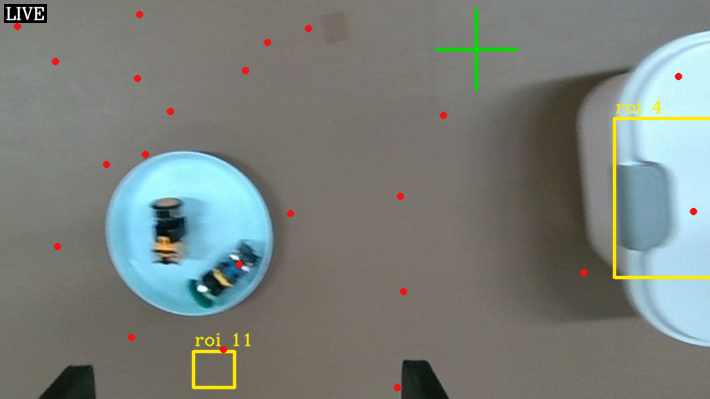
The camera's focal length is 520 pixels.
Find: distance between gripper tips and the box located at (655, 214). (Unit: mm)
around 366 mm
